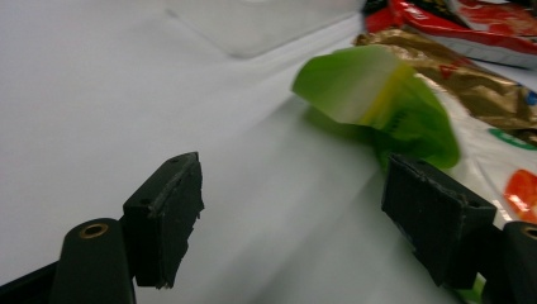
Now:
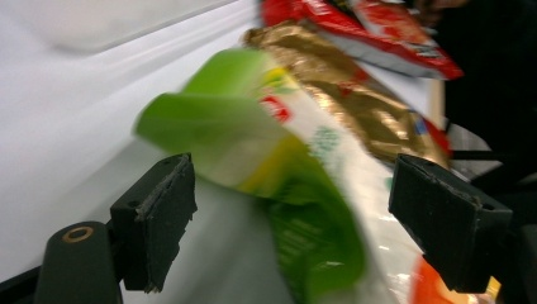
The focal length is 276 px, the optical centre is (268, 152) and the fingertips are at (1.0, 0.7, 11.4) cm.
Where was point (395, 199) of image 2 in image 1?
[473, 112]
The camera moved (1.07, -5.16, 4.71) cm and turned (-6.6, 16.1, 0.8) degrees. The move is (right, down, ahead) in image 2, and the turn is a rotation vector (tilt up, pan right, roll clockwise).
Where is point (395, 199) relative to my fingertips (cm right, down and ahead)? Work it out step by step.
In image 1: (473, 112)
Lens distortion: small
Corrected for the turn = (473, 112) rotated by (6.6, -16.1, -0.8) degrees = (373, 85)
Parallax in y = 85 − 199 = -114 px
Pixels from centre = 85 − 152 = -67 px
Depth = (focal length × move down − pixels from centre × move ahead) ÷ parallax = (276 × (-5.16) − (-67) × 4.71) ÷ (-114) = (-1424.16 − (-315.57)) ÷ (-114) = -1108.59 ÷ (-114) = 9.7 cm
Right of the camera = (x − centre x) × depth ÷ focal length = (395 − 268) × 9.7 ÷ 276 = 4.5 cm
Down from the camera = (y − centre y) × depth ÷ focal length = (199 − 152) × 9.7 ÷ 276 = 1.7 cm
From the fingertips = (right, down, depth) − fingertips = (4.5, 1.7, 9.7) − (1.0, 0.7, 11.4) = (3.5, 1.0, -1.7) cm
Would closing now pinch that exact spot? maybe
